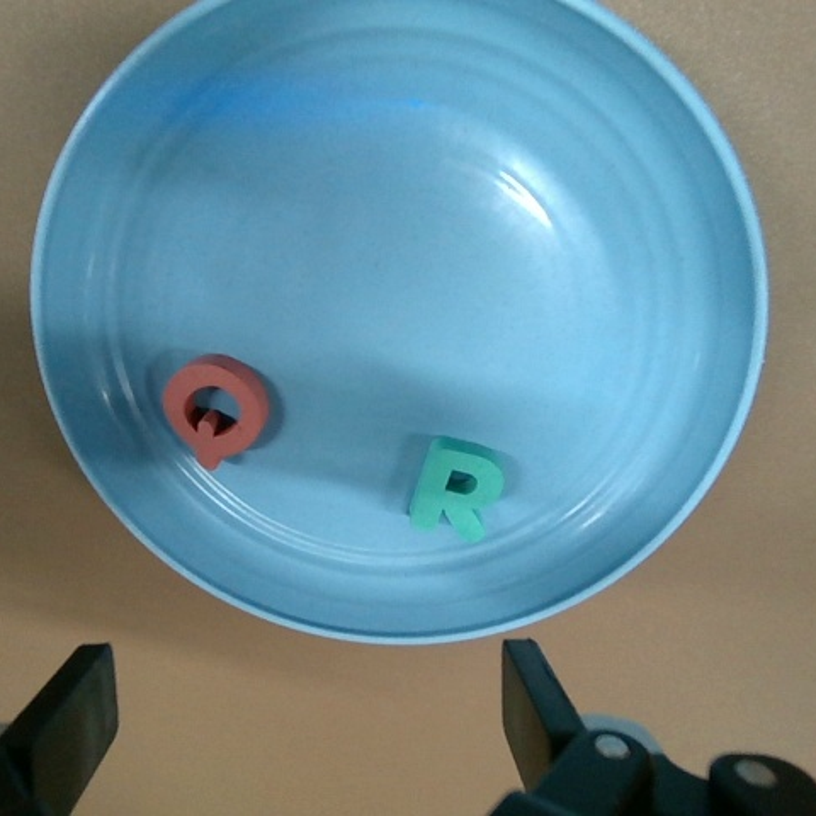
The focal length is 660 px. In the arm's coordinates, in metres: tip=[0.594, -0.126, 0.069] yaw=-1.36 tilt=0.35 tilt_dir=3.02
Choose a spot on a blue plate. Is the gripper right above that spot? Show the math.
Blue plate: at (464, 220)
Going straight down, the gripper lands at: (343, 500)
Error right in the image ≈ 0.035 m
Error up in the image ≈ 0.094 m
Image right, in the arm's axes = (cos(yaw), sin(yaw)) = (cos(-1.36), sin(-1.36)) = (0.209, -0.978)
Image up, in the arm's axes = (-sin(yaw), cos(yaw)) = (0.978, 0.209)
Move = error right * image right + error up * image up = 0.035 * (0.209, -0.978) + 0.094 * (0.978, 0.209) = (0.099, -0.015) m
Target = tip + move = (0.594, -0.126) + (0.099, -0.015) = (0.693, -0.141) m
Length of the move = sqrt(0.099^2 + (-0.015)^2) = 0.100 m
Lined up (within 0.02 m)? 0.100 >= 0.02, so no
